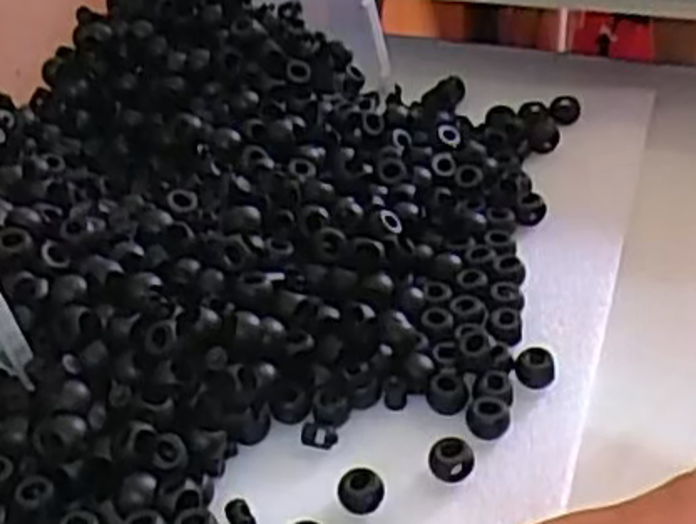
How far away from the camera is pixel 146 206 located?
49.8 centimetres

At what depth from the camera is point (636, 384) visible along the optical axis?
45.2 cm

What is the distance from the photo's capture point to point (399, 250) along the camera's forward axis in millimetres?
484

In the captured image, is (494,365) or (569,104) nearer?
(494,365)

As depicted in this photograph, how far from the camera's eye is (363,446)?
1.404 feet

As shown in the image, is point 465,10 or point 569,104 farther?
point 465,10

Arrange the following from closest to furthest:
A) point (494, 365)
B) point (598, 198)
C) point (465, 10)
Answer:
point (494, 365) → point (598, 198) → point (465, 10)

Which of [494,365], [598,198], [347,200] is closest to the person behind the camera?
[494,365]

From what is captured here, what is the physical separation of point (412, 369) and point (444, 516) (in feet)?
0.23

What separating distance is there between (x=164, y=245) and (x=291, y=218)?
6.1 cm

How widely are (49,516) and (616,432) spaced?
232 millimetres

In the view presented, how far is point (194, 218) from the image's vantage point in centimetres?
47.9

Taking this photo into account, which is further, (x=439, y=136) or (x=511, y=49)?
(x=511, y=49)

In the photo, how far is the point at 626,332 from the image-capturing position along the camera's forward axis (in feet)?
1.57

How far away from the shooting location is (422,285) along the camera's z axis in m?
0.49

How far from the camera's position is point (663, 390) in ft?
1.48

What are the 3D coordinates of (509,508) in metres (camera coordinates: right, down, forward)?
(0.062, 0.095, 0.398)

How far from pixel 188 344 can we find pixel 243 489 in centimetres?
6.4

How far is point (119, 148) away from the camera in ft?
1.85

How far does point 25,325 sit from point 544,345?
227mm

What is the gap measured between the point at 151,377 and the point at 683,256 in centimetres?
27.1

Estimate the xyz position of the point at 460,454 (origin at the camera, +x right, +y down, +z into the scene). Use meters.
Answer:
(0.044, 0.075, 0.405)

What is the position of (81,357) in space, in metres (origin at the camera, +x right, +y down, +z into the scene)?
(-0.110, 0.039, 0.423)
